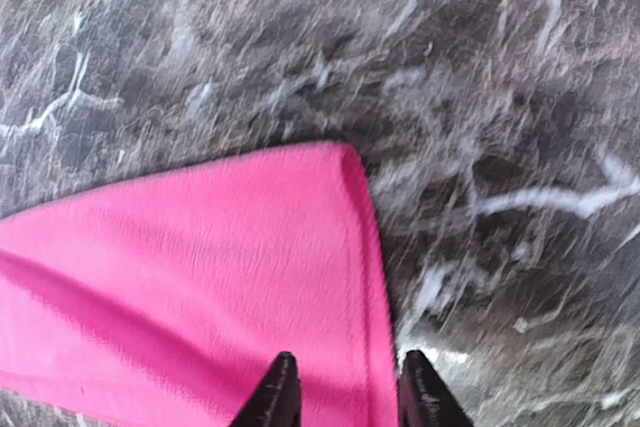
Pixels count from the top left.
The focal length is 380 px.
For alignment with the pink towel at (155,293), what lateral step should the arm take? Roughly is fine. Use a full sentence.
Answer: To line the gripper up with the pink towel at (155,293), it needs to move 0.09 meters to the left.
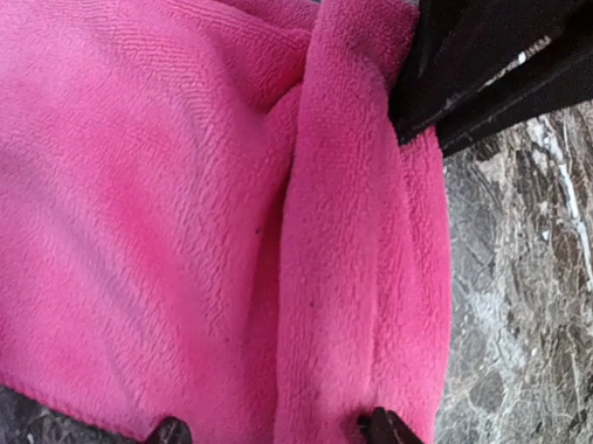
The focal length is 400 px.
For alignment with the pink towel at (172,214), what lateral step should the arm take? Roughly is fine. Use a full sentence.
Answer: To line the gripper up with the pink towel at (172,214), it needs to move 0.03 meters to the left.
